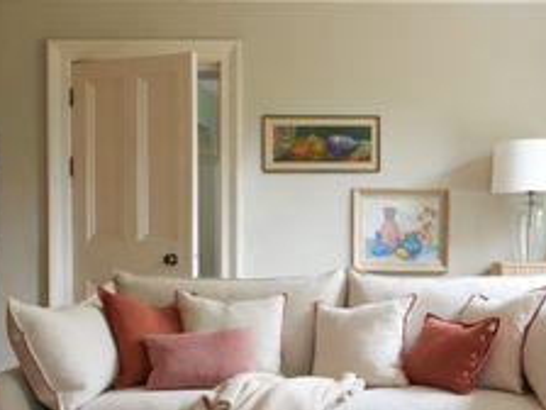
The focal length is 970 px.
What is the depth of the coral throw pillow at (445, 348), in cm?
349.2
